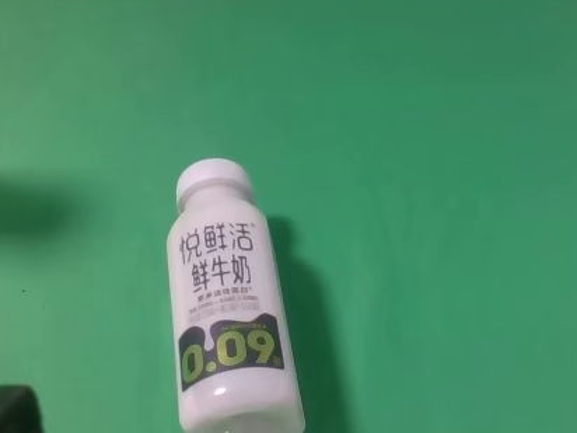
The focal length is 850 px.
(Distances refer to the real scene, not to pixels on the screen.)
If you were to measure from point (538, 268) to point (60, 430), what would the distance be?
256 mm

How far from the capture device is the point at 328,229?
0.484 meters

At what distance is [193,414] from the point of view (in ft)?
1.155

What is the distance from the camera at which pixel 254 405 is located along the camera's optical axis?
0.349 metres

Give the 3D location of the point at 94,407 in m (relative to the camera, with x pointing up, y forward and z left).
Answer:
(-0.090, 0.415, 0.091)

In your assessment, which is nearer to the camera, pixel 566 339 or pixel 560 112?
pixel 566 339

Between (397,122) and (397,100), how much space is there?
0.87 inches

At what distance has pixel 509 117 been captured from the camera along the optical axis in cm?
54.2

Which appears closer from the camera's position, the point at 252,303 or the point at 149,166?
the point at 252,303

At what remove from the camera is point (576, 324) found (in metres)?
0.433

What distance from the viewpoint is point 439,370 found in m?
0.418

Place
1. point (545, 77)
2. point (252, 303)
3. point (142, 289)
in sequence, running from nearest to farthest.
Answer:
point (252, 303) < point (142, 289) < point (545, 77)

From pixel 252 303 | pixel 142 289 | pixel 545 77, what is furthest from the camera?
pixel 545 77

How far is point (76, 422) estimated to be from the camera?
409 millimetres

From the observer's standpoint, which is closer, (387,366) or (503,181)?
(387,366)

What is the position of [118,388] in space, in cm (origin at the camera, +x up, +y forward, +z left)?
(-8.3, 42.1, 8.2)

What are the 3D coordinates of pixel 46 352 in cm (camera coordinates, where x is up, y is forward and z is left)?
(-6.8, 43.7, 12.0)

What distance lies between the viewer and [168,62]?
1.943ft

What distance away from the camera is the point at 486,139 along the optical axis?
52.8cm

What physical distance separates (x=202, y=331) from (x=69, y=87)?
0.271m

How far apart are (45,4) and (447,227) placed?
1.158 ft

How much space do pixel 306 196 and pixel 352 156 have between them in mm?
44

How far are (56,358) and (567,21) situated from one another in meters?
0.417
